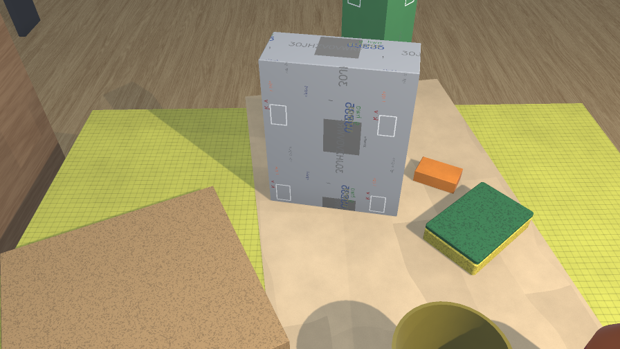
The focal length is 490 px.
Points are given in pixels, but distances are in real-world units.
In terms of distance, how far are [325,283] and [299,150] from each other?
150 millimetres

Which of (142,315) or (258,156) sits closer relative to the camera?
(142,315)

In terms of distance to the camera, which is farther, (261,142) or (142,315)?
(261,142)

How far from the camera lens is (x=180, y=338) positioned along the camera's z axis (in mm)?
449

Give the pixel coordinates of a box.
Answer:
(338, 119)

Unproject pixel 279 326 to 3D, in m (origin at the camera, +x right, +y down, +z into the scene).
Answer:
(-0.028, 0.143, 0.457)

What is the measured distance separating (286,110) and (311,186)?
0.11m

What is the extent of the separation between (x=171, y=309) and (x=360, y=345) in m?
0.19

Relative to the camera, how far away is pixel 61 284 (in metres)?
0.49

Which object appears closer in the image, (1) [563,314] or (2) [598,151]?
(1) [563,314]

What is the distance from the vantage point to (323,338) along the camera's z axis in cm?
47.6

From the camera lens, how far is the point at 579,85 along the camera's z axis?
2389 millimetres

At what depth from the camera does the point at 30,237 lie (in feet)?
1.89

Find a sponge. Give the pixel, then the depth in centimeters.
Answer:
(477, 227), 54.6 centimeters

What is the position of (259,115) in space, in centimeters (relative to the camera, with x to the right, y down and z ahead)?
(-7.8, -9.0, 75.4)

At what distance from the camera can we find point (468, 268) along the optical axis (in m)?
0.53

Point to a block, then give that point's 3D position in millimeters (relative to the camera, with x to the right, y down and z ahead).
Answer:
[437,174], at (163, 0, 623)

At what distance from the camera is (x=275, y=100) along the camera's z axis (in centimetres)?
51.2

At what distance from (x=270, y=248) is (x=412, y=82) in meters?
0.24

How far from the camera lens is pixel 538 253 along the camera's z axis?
551mm
